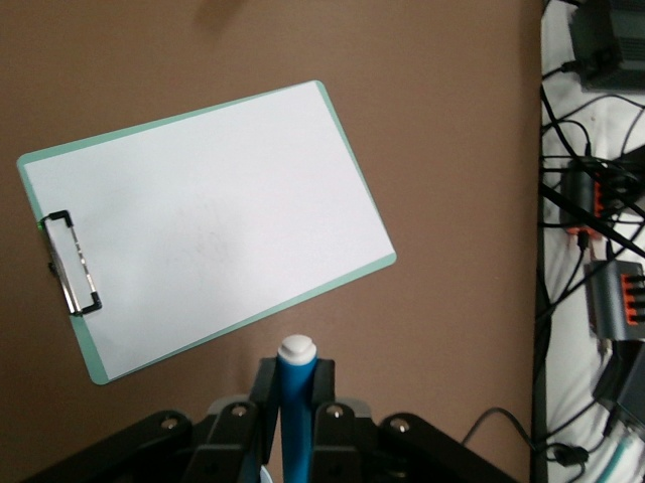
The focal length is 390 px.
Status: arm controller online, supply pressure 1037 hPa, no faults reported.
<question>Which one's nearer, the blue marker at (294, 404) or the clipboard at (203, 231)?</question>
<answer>blue marker</answer>
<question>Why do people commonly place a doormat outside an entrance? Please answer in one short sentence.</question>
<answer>It allows people to wipe dirt and moisture from their shoes before entering.</answer>
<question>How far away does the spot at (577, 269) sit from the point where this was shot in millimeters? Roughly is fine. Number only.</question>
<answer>470</answer>
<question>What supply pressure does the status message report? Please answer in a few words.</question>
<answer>1037 hPa</answer>
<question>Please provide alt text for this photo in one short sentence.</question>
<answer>A robotic gripper holds a blue marker near a clipboard with blank white paper on a brown surface.</answer>
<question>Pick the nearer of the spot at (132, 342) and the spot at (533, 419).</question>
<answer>spot at (132, 342)</answer>
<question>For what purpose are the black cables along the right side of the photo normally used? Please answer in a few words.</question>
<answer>Carrying electrical power or data</answer>
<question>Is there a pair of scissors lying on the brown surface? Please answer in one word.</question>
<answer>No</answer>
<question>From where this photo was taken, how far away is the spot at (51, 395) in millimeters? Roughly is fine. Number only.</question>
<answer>325</answer>
